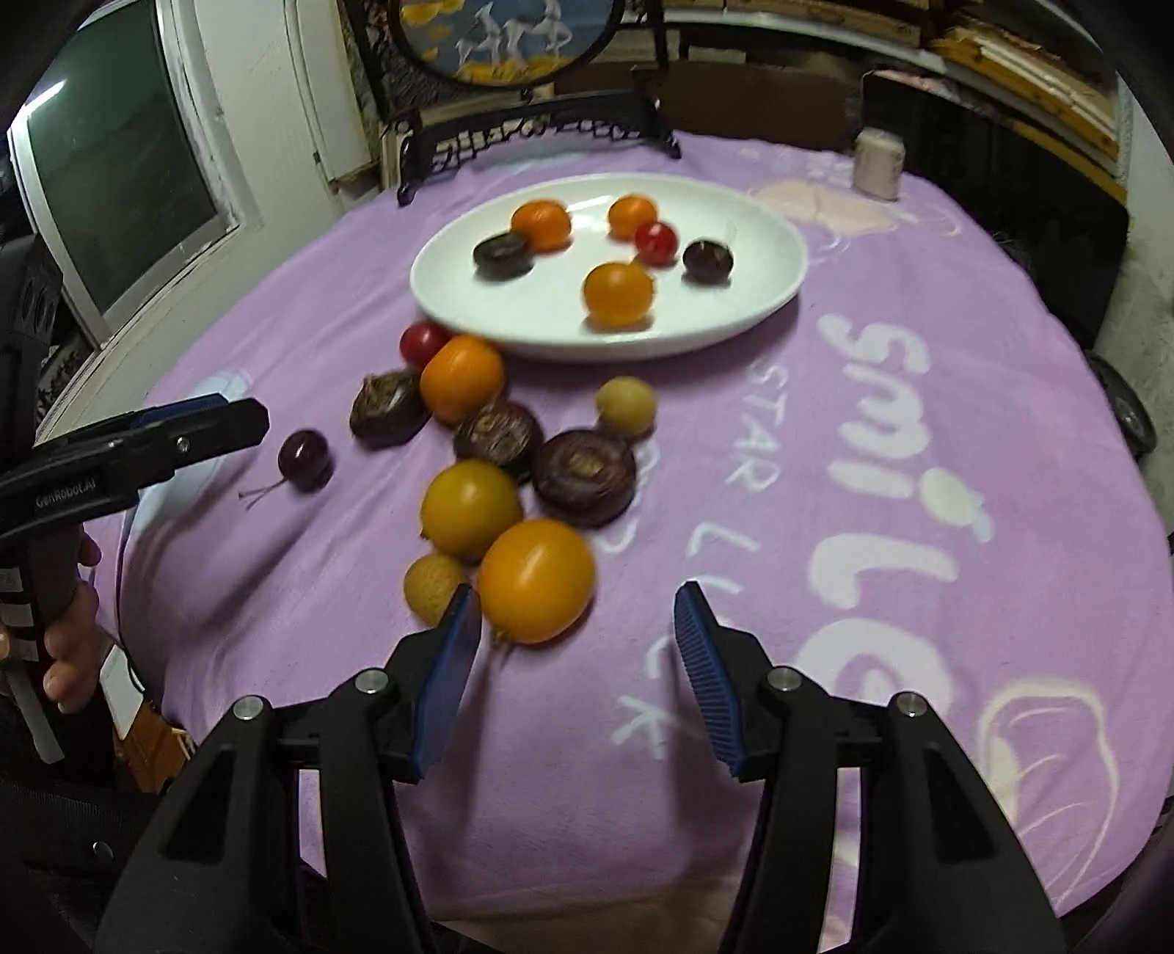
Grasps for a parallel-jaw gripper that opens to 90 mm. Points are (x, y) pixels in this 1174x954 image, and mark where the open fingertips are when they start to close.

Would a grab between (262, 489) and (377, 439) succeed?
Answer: No

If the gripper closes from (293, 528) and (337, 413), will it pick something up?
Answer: Yes

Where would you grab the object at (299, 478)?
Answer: [[284, 523], [327, 418]]

